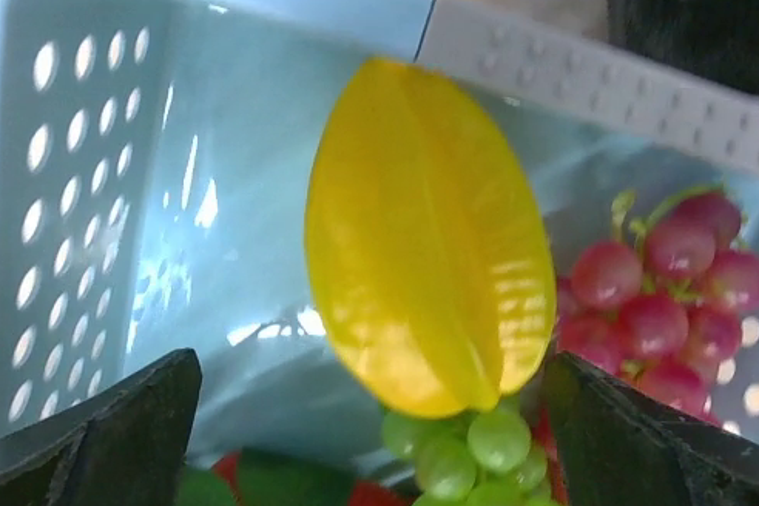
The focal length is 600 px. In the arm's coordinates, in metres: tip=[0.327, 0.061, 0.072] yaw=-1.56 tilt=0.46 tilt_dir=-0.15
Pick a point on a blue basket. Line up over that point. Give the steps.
Blue basket: pixel (82, 178)
Where the gripper would land: (369, 354)
Error right in the image ≈ -0.061 m
Error up in the image ≈ 0.048 m
Image right, in the arm's axes = (cos(yaw), sin(yaw)) = (cos(-1.56), sin(-1.56)) = (0.011, -1.000)
Image up, in the arm's axes = (-sin(yaw), cos(yaw)) = (1.000, 0.011)
Move = error right * image right + error up * image up = -0.061 * (0.011, -1.000) + 0.048 * (1.000, 0.011) = (0.047, 0.062) m
Goal = tip + move = (0.327, 0.061) + (0.047, 0.062) = (0.374, 0.123) m
Distance to move = sqrt(0.047^2 + 0.062^2) = 0.078 m
Already lined up (within 0.02 m)? 0.078 >= 0.02, so no
